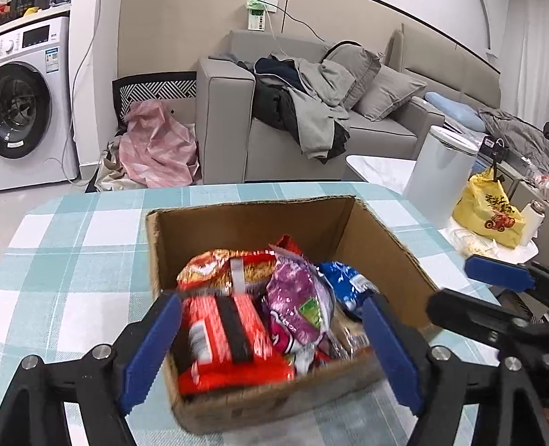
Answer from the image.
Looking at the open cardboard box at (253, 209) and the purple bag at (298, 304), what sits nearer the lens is the purple bag.
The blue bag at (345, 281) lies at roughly 227 millimetres from the camera.
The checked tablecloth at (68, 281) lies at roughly 244 millimetres from the camera.
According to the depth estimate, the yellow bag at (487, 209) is 587 millimetres from the camera.
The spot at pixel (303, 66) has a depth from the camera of 1260 millimetres.
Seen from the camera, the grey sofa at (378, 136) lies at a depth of 1281 millimetres.
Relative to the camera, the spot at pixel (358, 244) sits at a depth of 267 millimetres.
